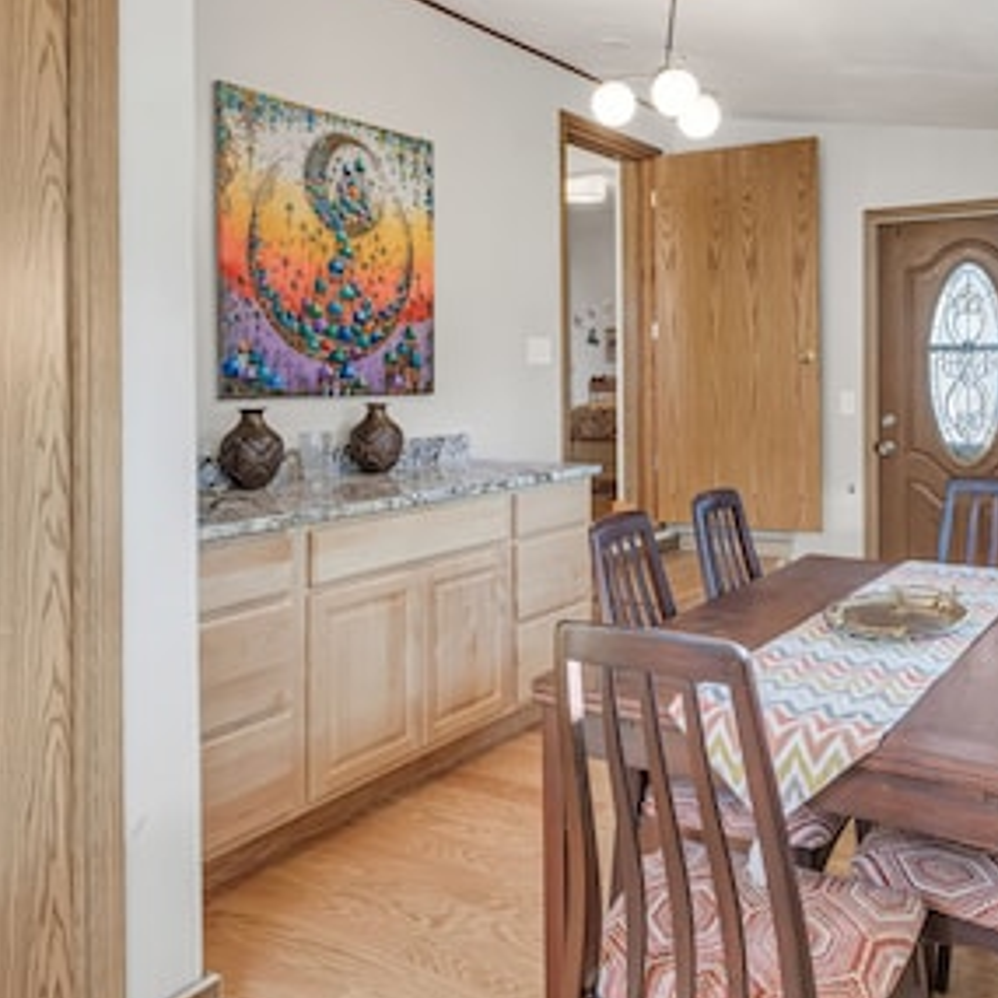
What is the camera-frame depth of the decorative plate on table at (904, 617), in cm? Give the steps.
Edges: (825, 614), (966, 614)
Actual span across the view: about 29.9 cm
Span in the image = 966 - 825 = 141 px
Focal length: about 1070 px
Distance = focal length * actual span / span in the image = 1070 * 29.9 / 141 = 226.9 cm
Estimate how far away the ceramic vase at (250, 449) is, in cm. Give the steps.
Edges: (250, 407), (250, 491)
Actual span across the view: about 23.2 cm
Span in the image = 491 - 407 = 84 px
Distance = focal length * actual span / span in the image = 1070 * 23.2 / 84 = 295.5 cm
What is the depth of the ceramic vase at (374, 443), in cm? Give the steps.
Edges: (374, 402), (374, 475)
Actual span across the view: about 23.4 cm
Span in the image = 475 - 402 = 73 px
Distance = focal length * actual span / span in the image = 1070 * 23.4 / 73 = 343.0 cm
